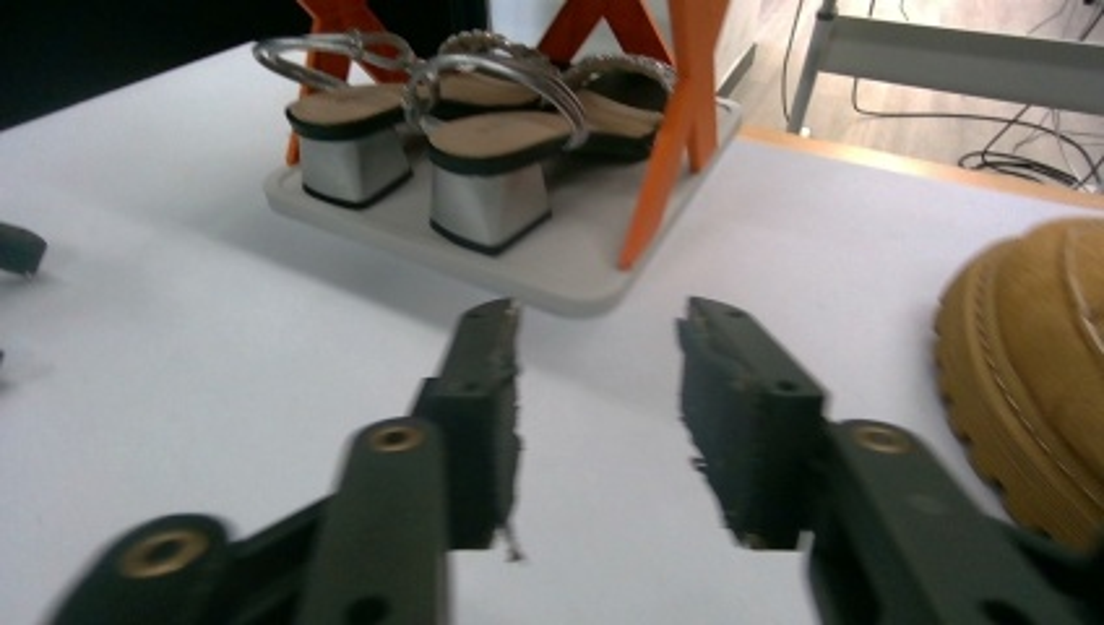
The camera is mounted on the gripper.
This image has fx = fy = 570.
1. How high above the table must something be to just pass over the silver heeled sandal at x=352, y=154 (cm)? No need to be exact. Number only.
9
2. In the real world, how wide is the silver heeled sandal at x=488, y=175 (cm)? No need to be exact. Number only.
8
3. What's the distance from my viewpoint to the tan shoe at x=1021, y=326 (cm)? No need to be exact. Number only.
19
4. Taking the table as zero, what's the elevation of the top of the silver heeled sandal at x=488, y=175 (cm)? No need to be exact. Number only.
7
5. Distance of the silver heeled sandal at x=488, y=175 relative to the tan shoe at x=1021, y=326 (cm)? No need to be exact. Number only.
22
